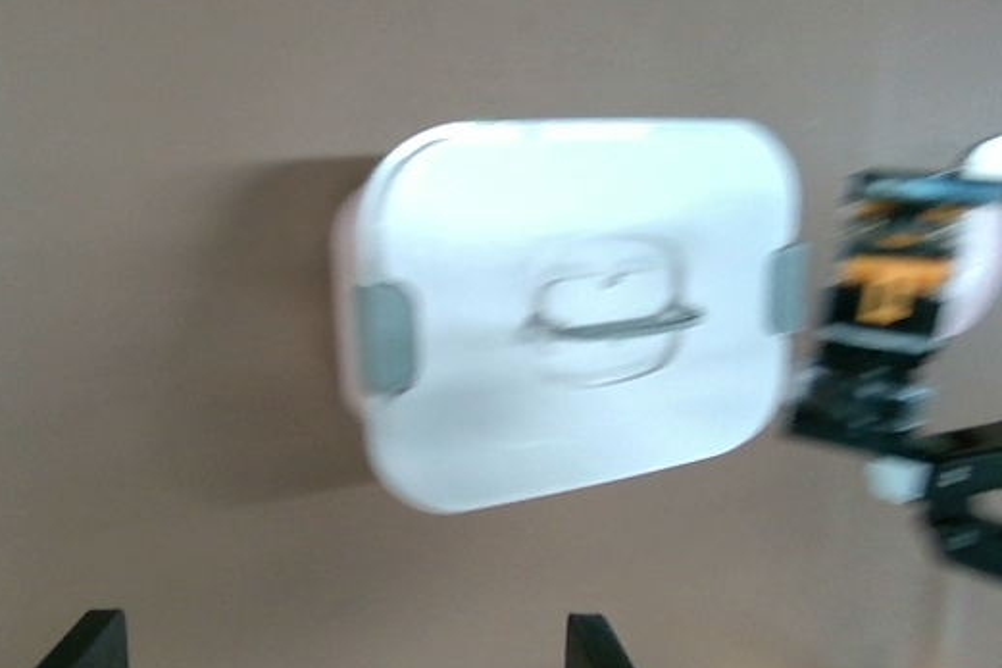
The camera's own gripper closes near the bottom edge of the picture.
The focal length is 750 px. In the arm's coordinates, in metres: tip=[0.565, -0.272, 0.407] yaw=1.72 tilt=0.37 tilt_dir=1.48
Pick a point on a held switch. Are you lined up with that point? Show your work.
Held switch: at (887, 285)
Going straight down, the gripper lands at: (179, 370)
Gap right in the picture ≈ 0.166 m
Gap up in the picture ≈ 0.074 m
Picture right, in the arm's axes = (cos(yaw), sin(yaw)) = (cos(1.72), sin(1.72)) = (-0.149, 0.989)
Picture up, in the arm's axes = (-sin(yaw), cos(yaw)) = (-0.989, -0.149)
Move = gap right × picture right + gap up × picture up = 0.166 × (-0.149, 0.989) + 0.074 × (-0.989, -0.149) = (-0.098, 0.153) m
Goal = tip + move = (0.565, -0.272) + (-0.098, 0.153) = (0.467, -0.119) m
Distance to move = √((-0.098)² + 0.153²) = 0.182 m
Lined up (within 0.02 m)? 0.182 ≥ 0.02, so no
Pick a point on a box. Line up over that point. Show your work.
Box: at (572, 297)
Going straight down, the gripper lands at: (179, 370)
Gap right in the picture ≈ 0.230 m
Gap up in the picture ≈ 0.052 m
Picture right, in the arm's axes = (cos(yaw), sin(yaw)) = (cos(1.72), sin(1.72)) = (-0.149, 0.989)
Picture up, in the arm's axes = (-sin(yaw), cos(yaw)) = (-0.989, -0.149)
Move = gap right × picture right + gap up × picture up = 0.230 × (-0.149, 0.989) + 0.052 × (-0.989, -0.149) = (-0.086, 0.220) m
Goal = tip + move = (0.565, -0.272) + (-0.086, 0.220) = (0.479, -0.052) m
Distance to move = √((-0.086)² + 0.220²) = 0.236 m
Lined up already (within 0.02 m)? 0.236 ≥ 0.02, so no
